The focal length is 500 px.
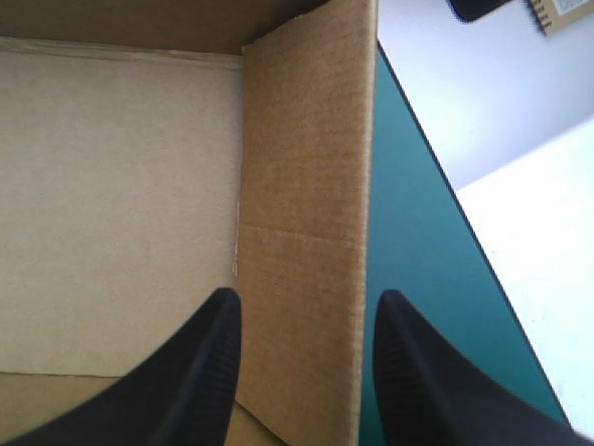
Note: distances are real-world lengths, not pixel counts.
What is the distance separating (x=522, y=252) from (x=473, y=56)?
0.155m

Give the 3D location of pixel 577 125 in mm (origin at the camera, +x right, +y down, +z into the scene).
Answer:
(216, -75, 380)

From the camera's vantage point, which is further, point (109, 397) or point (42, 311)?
point (42, 311)

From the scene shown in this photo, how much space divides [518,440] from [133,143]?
0.245m

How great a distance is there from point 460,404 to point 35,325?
0.855ft

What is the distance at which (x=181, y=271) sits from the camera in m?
0.275

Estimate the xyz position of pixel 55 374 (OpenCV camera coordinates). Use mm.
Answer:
(-128, 80, 272)

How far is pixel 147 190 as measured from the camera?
0.271 m

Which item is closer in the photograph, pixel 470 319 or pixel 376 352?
pixel 376 352

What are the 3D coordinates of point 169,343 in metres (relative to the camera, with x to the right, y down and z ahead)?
(-0.023, 0.022, 0.093)

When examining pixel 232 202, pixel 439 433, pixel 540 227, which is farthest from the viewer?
pixel 540 227

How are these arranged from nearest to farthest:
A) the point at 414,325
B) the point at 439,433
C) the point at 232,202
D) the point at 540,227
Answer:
the point at 439,433, the point at 414,325, the point at 232,202, the point at 540,227

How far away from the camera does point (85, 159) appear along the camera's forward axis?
0.270m

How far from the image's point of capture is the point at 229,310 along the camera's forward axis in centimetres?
10.6

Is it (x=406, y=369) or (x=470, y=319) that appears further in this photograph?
(x=470, y=319)

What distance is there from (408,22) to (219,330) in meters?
0.348

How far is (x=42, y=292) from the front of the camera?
10.81 inches

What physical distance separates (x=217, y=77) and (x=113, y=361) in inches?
6.43

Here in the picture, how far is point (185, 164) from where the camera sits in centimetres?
26.8

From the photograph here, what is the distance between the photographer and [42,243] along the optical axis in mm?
273

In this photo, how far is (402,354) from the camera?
3.81 inches

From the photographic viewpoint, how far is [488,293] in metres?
0.281

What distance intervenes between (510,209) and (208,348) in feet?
1.118
